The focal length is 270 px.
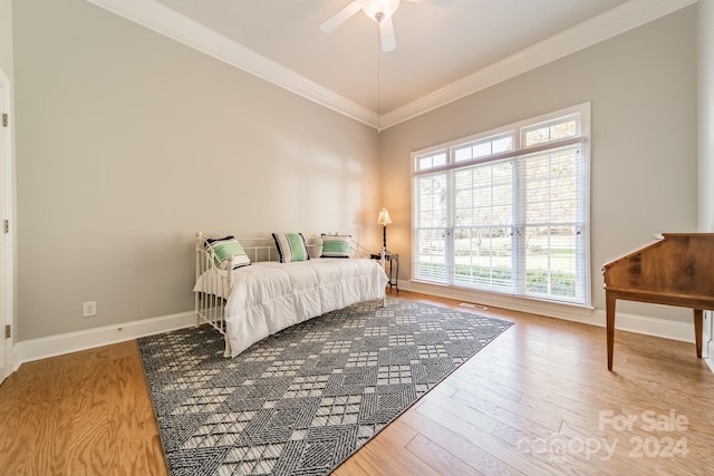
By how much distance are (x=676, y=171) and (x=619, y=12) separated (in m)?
1.51

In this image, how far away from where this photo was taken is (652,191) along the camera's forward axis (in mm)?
2328

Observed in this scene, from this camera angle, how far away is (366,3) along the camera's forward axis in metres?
2.01

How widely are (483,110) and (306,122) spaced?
2301 millimetres

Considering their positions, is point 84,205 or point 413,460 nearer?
point 413,460

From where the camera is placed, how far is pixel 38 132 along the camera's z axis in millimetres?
1928

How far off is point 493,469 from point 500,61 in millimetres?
3806

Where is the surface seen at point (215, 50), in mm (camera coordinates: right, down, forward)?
(-1460, -1940, 2758)

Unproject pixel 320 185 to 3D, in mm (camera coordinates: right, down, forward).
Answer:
(-511, -739, 3756)

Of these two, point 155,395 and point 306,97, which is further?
point 306,97

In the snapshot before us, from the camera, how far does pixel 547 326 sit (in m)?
2.59

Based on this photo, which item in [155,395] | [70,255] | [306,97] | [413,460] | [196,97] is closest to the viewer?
[413,460]

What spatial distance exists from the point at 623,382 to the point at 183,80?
417 cm

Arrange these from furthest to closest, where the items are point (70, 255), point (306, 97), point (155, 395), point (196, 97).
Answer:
point (306, 97) > point (196, 97) > point (70, 255) > point (155, 395)

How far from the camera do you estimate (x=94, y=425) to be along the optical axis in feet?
4.10

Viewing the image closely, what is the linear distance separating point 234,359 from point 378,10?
2810mm

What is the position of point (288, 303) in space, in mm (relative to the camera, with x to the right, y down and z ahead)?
(-586, 562, 2275)

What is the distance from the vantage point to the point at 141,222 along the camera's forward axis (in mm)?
2342

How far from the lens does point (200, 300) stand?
2.64 metres

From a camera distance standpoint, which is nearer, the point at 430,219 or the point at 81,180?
the point at 81,180

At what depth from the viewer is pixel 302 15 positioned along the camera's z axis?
2.44 metres

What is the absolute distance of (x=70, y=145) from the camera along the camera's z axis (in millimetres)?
2043

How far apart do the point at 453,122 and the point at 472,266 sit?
200 centimetres
